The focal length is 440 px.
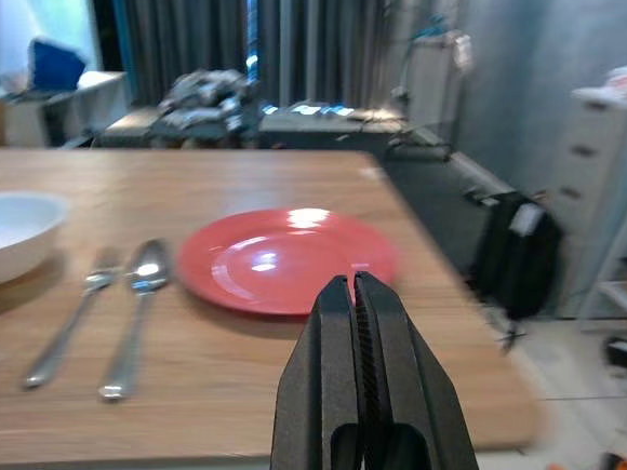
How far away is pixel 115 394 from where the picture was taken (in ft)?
0.92

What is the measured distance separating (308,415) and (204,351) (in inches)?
10.55

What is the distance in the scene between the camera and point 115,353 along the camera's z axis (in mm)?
313

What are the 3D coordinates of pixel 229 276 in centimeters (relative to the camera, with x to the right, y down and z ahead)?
(-7.6, 3.7, 39.5)

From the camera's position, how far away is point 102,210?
0.55 meters

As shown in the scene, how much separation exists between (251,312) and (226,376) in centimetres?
7.3

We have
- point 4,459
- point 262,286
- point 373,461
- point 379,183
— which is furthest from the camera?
point 379,183

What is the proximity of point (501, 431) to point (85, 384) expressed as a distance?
0.27 m

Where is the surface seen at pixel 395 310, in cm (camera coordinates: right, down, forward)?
(1.6, 1.5, 8.7)

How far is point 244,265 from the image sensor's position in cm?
42.1

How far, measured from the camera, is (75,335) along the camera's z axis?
0.33m

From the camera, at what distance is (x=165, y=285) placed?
1.295 feet

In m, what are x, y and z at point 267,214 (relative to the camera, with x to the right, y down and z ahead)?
(-0.053, -0.024, 0.506)

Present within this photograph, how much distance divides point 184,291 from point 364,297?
32.6cm

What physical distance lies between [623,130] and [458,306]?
1.21 metres

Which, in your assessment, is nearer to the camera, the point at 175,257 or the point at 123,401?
the point at 123,401

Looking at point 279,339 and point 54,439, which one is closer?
point 54,439

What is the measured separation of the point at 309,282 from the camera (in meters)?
0.40

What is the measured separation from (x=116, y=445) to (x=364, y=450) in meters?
0.23

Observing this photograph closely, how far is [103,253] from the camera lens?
0.44 m

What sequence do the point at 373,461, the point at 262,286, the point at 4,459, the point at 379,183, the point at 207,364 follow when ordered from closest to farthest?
the point at 373,461 → the point at 4,459 → the point at 207,364 → the point at 262,286 → the point at 379,183

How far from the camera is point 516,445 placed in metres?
0.26

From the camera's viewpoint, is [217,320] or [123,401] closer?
[123,401]
